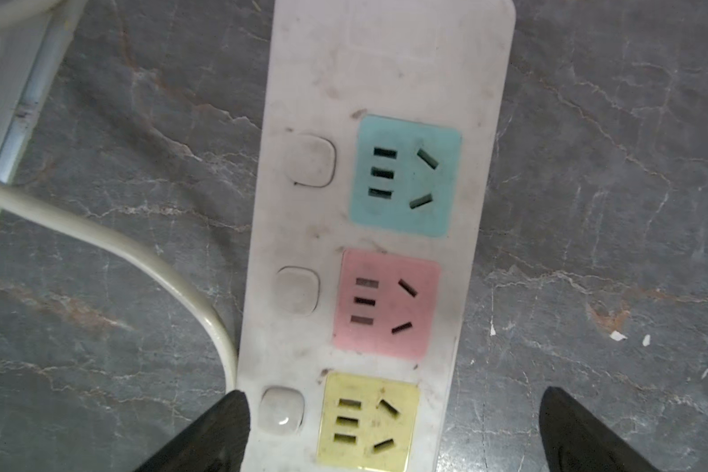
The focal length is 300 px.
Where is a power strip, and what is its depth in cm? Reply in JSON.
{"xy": [388, 66], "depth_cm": 10.1}
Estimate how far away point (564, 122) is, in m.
0.130
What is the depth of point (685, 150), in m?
0.132
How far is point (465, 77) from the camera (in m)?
0.101
